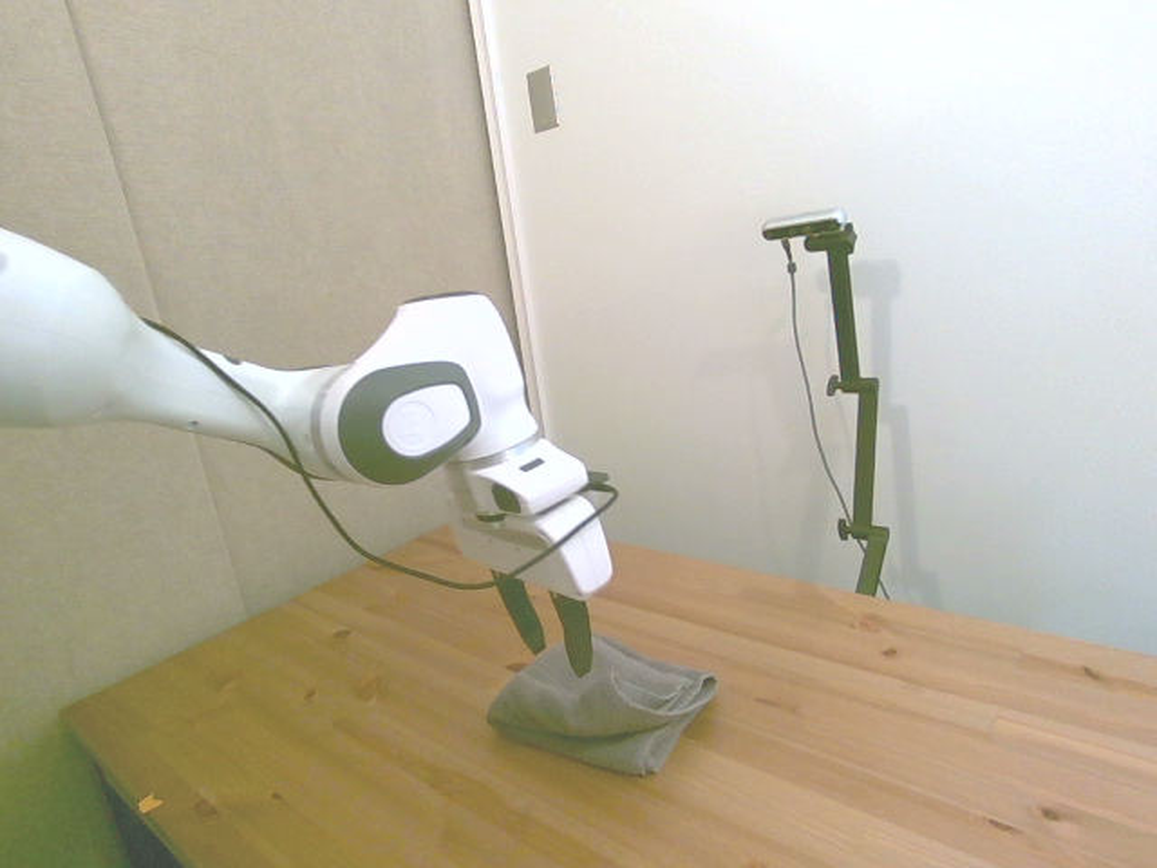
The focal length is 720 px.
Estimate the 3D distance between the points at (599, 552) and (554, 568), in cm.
4.2
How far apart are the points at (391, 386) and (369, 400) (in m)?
0.018
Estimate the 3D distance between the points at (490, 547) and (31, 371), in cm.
37.6
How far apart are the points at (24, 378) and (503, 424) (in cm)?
30.7
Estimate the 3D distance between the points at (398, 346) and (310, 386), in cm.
8.6
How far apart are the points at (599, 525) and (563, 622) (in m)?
0.110
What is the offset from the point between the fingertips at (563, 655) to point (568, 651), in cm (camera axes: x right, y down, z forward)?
0.6, -1.4, -3.6
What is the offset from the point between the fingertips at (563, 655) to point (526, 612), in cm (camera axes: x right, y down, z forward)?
-3.4, -4.0, 0.3
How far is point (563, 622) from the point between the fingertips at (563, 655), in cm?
6.6
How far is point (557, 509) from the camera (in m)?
0.557
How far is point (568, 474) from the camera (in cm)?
56.2
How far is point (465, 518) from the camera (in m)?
0.681
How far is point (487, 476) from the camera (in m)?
0.570
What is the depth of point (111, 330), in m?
0.407
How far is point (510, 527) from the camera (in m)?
0.617
